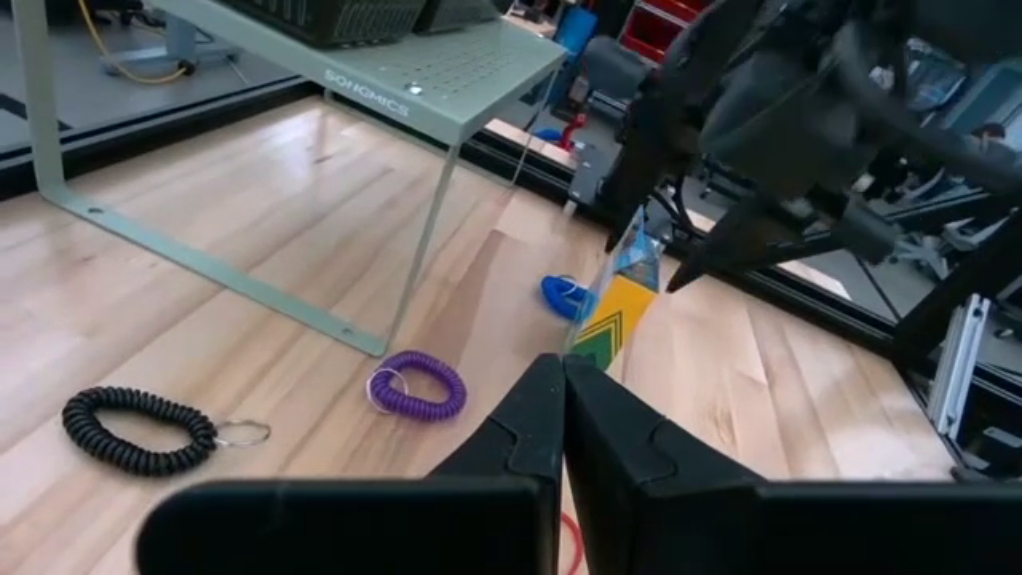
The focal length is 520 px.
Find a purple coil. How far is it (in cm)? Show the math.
Position in the image: (423, 409)
Endpoints: (376, 372), (466, 400)
Apparent size = √((466 - 376)² + (400 - 372)²) = 94 px
True size ≈ 5.4 cm
Depth = focal length × true size / apparent size = 520 × 5.4 / 94 = 29.9 cm
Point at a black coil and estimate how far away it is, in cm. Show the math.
Position in the image: (147, 463)
Endpoints: (66, 407), (206, 456)
Apparent size = √((206 - 66)² + (456 - 407)²) = 148 px
True size ≈ 6.0 cm
Depth = focal length × true size / apparent size = 520 × 6.0 / 148 = 21.1 cm
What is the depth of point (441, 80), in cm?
26.2
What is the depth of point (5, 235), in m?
0.277
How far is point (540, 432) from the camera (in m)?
0.071
